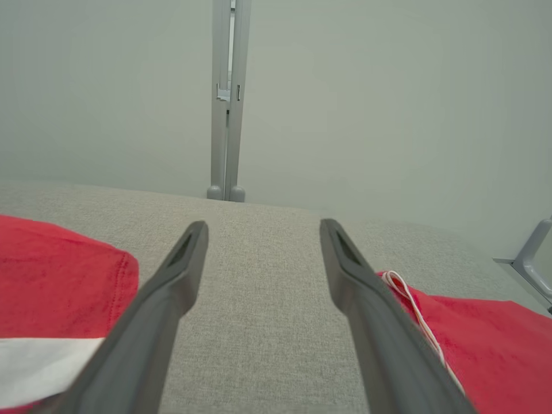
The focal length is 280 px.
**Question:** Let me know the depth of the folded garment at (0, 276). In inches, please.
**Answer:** About 6.4 inches

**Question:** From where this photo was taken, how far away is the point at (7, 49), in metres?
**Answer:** About 0.542 metres

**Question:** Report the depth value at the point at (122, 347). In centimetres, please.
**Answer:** About 6.0 centimetres

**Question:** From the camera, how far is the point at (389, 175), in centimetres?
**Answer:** About 77.5 centimetres

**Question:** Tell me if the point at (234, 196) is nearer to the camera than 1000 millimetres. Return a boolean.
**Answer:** True

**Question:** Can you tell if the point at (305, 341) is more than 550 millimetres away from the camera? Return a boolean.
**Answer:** False

